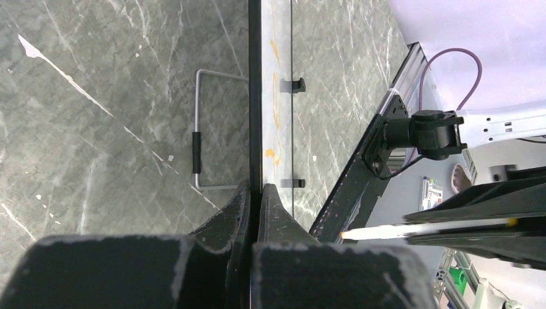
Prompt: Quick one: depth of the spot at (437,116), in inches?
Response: 19.4 inches

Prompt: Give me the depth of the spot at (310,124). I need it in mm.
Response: 475 millimetres

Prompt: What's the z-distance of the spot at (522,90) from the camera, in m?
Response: 0.668 metres

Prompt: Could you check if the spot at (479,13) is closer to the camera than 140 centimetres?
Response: yes

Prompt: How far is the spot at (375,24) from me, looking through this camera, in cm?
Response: 60.0 centimetres

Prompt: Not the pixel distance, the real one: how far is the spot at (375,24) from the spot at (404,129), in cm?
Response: 24.0 centimetres

